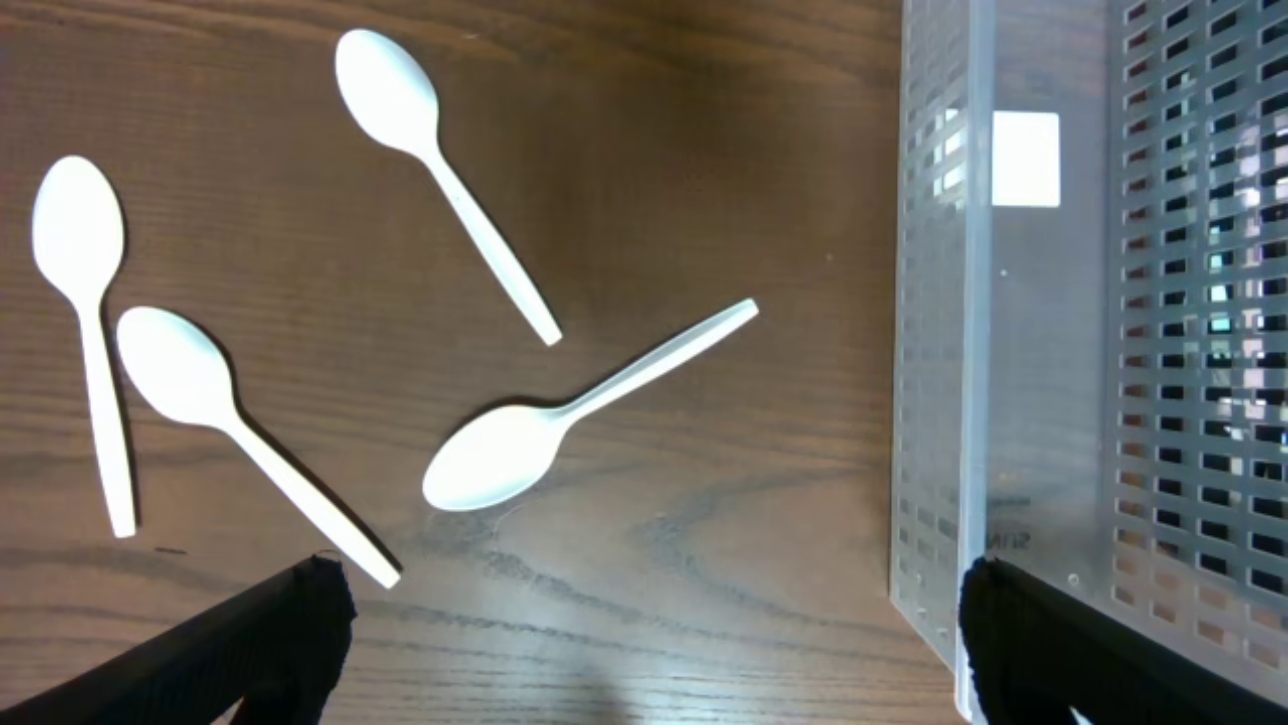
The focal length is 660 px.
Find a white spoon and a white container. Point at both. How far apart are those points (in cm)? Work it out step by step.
White spoon: pixel (176, 365), depth ~ 28.8 cm
White container: pixel (1093, 341), depth ~ 31.2 cm
Offset across the image ~ 42.5 cm
Depth offset = 31.2 - 28.8 = 2.4 cm
Distance = sqrt(offset across the image**2 + depth offset**2) = sqrt(42.5**2 + 2.4**2) = 42.6 cm
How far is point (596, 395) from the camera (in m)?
0.298
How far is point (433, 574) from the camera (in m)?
0.295
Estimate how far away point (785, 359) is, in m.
0.305
